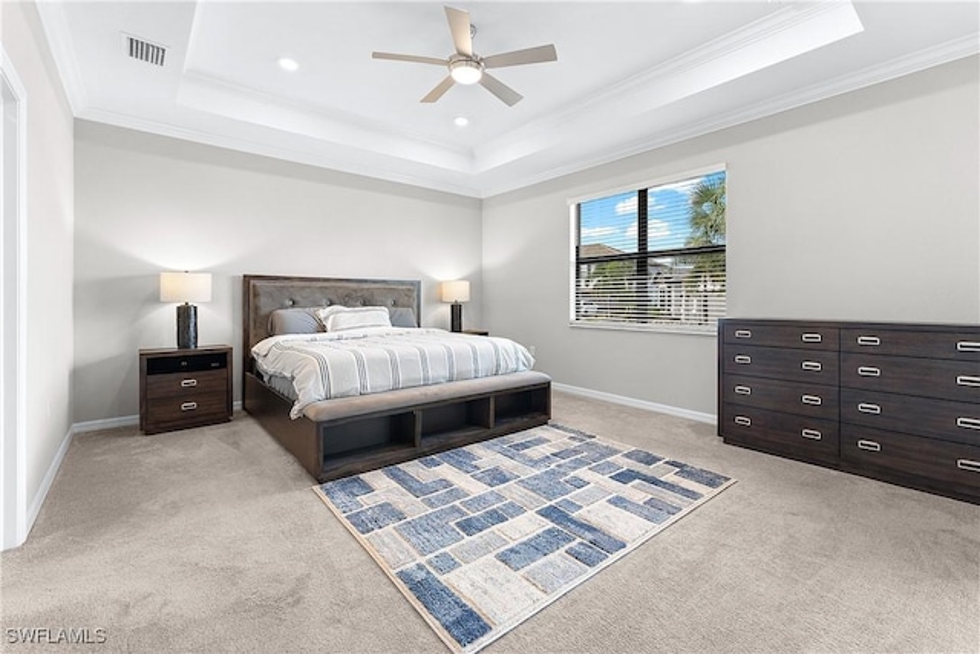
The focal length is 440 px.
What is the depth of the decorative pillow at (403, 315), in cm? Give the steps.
Edge pixels: (389, 316), (417, 317)
Real size ≈ 32.3 cm
Size in the image = √((417 - 389)² + (317 - 316)²) = 28 px
Distance from the camera = focal length × real size / size in the image = 440 × 32.3 / 28 = 507.6 cm
